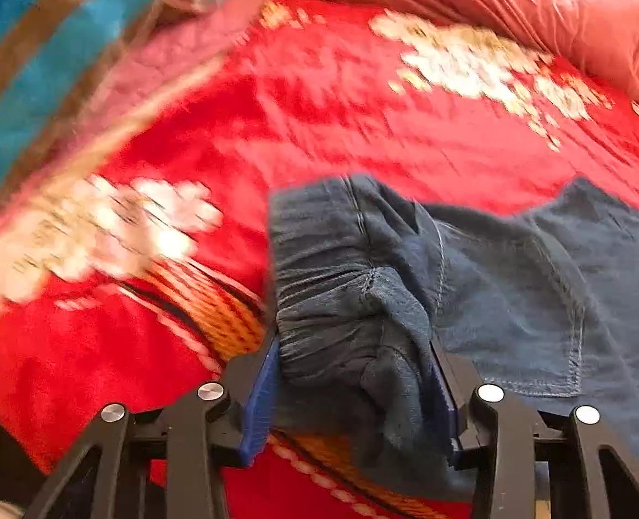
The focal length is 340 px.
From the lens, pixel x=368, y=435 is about 10.1 centimetres away.
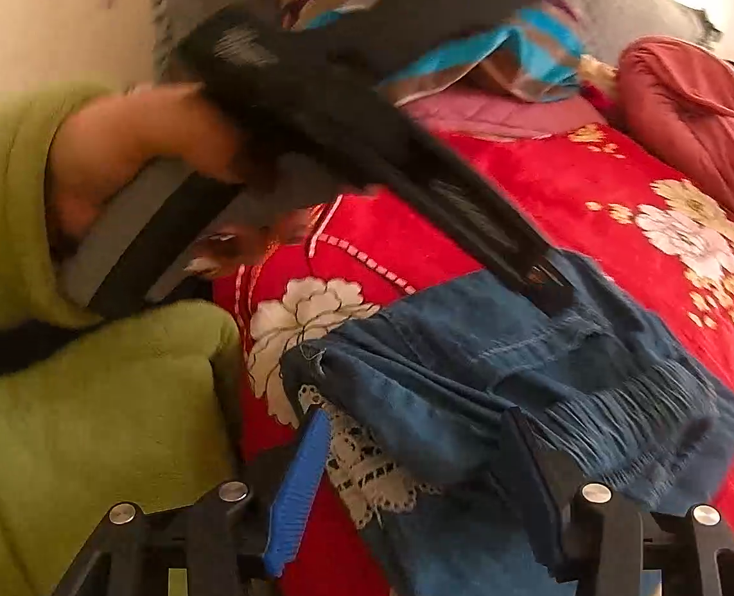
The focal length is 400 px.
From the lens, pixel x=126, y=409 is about 15.1 centimetres away.
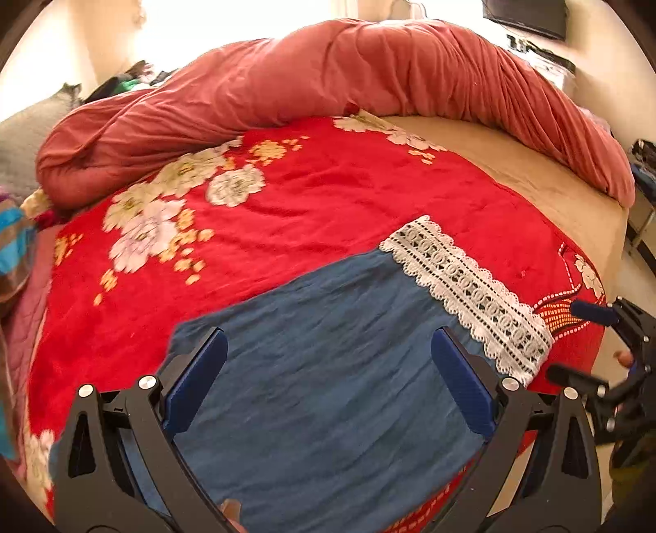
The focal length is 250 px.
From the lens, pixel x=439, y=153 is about 40.9 centimetres away.
